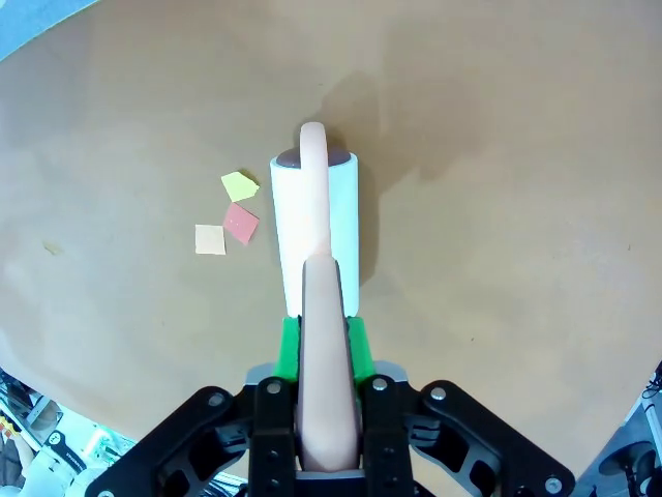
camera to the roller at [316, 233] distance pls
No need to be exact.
0.19 meters
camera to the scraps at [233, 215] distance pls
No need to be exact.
0.27 meters
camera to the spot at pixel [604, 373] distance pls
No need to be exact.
0.26 meters
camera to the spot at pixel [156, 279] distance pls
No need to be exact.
0.32 meters
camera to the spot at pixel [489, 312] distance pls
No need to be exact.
0.26 meters
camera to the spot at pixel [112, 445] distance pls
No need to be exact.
0.75 meters
